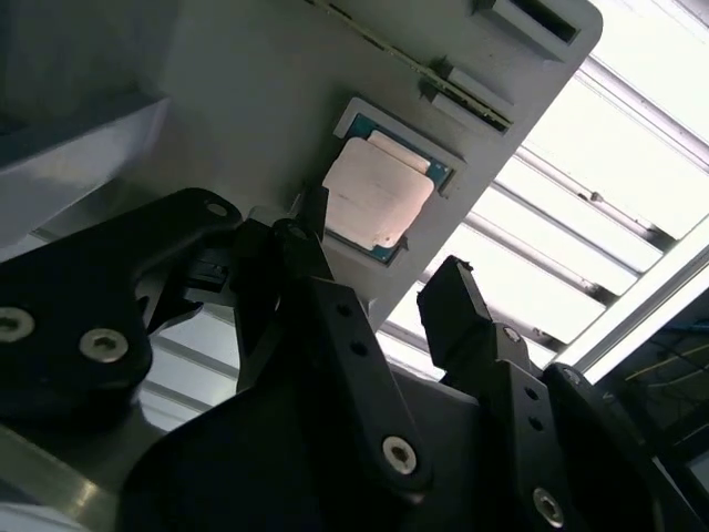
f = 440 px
measured depth of the surface at x=132, y=248	0.08 metres
viewer distance to the surface at x=152, y=417	0.29 metres
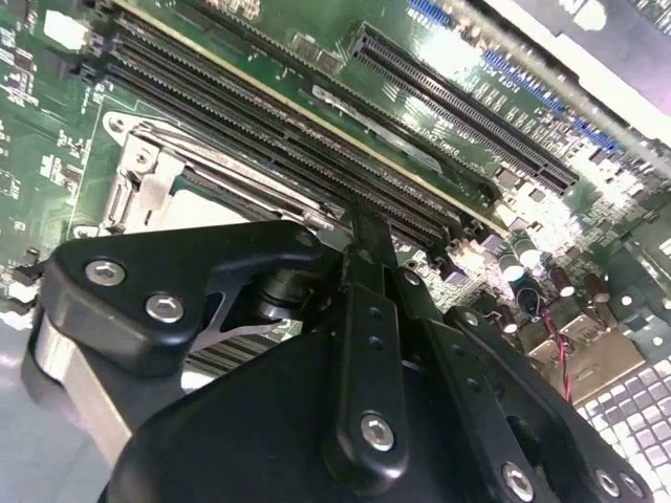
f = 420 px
measured depth of the surface at x=540, y=145	0.15 metres
viewer distance to the surface at x=479, y=145	0.15 metres
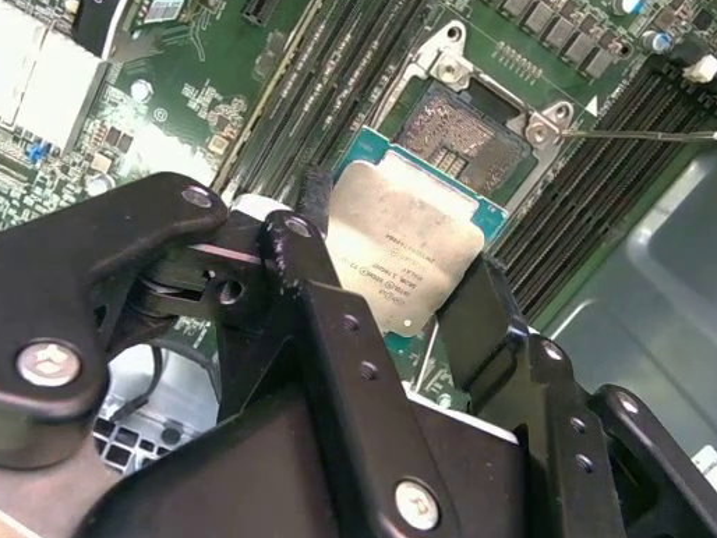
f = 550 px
measured depth of the surface at x=649, y=193	0.25 metres
viewer distance to the surface at x=59, y=73	0.21 metres
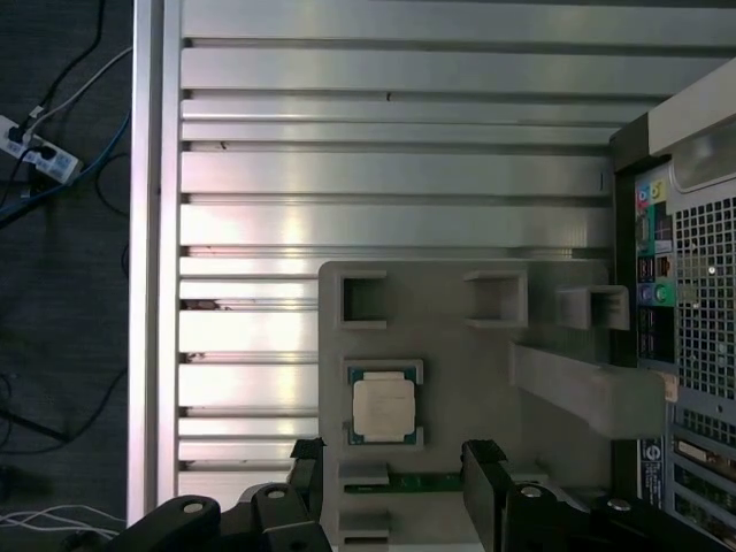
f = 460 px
measured depth of the surface at x=358, y=219	0.34 metres
viewer distance to the surface at x=23, y=227	1.15 metres
